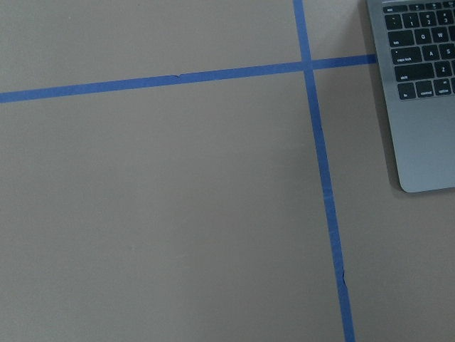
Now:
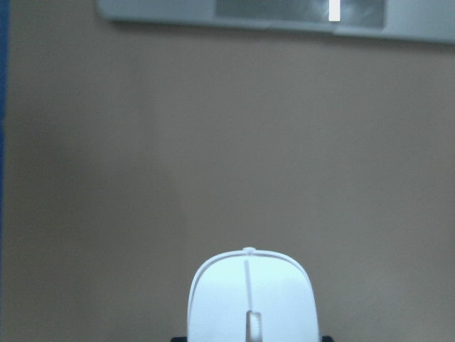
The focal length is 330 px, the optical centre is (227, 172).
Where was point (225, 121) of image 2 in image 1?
out of view
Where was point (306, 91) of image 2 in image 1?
out of view
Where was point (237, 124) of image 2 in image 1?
out of view
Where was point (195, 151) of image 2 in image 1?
out of view
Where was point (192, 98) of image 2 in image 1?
out of view
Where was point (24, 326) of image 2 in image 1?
out of view
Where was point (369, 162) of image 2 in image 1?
out of view
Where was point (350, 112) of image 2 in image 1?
out of view
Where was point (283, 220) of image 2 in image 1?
out of view
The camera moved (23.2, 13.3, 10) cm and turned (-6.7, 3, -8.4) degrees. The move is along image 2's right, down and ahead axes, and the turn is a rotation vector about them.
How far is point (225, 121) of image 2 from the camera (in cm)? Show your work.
Match in image 1: out of view, so can't triangulate
Depth by eye ~ 25.0 cm
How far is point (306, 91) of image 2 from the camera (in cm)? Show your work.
Match in image 1: out of view, so can't triangulate
Depth by eye ~ 25.5 cm
